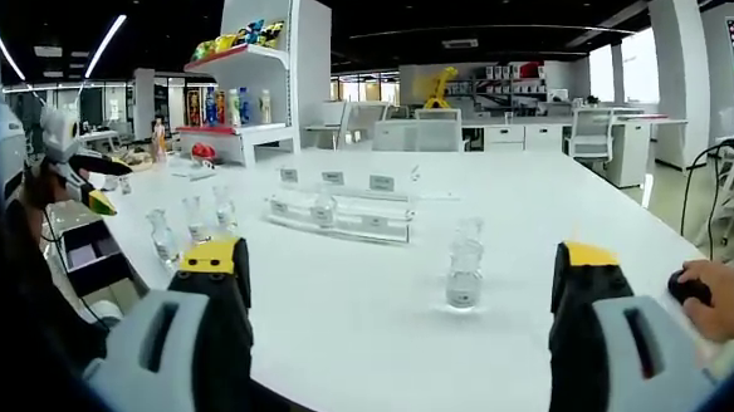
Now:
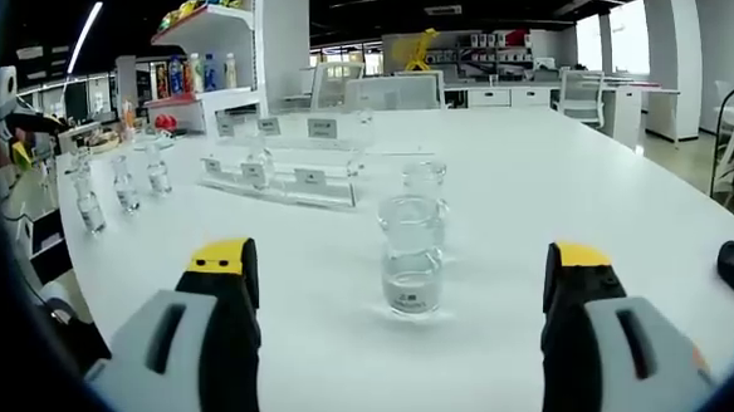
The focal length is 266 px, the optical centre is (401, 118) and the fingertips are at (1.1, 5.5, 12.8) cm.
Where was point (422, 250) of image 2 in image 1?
[471, 271]
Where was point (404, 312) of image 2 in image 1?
[458, 308]
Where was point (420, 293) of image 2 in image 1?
[471, 295]
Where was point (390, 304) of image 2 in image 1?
[448, 303]
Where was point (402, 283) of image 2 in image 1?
[460, 288]
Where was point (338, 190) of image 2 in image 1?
[396, 230]
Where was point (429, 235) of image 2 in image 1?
[474, 263]
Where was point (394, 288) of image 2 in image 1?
[453, 292]
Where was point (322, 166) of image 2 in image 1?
[383, 213]
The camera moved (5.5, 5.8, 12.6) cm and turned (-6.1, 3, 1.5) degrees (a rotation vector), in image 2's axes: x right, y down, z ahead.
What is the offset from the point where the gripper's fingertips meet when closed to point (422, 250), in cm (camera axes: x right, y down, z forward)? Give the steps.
Match in image 1: (471, 271)
Lens distortion: too large to triangulate
Depth by eye ≈ 15.0 cm
Right of the camera ≈ 1.3 cm
Down from the camera ≈ 8.2 cm
Offset = (right, down, depth) - fingertips = (1.3, 8.2, 15.0) - (1.1, 5.5, 12.8) = (0.2, 2.7, 2.2) cm
Would the fingertips close on that exact spot? no
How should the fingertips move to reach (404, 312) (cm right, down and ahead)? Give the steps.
Match in image 1: (458, 308)
Lens distortion: too large to triangulate
Depth by eye ≈ 15.2 cm
Right of the camera ≈ 0.2 cm
Down from the camera ≈ 13.8 cm
Offset = (right, down, depth) - fingertips = (0.2, 13.8, 15.2) - (1.1, 5.5, 12.8) = (-0.9, 8.3, 2.4) cm
Would the fingertips close on that exact spot? no
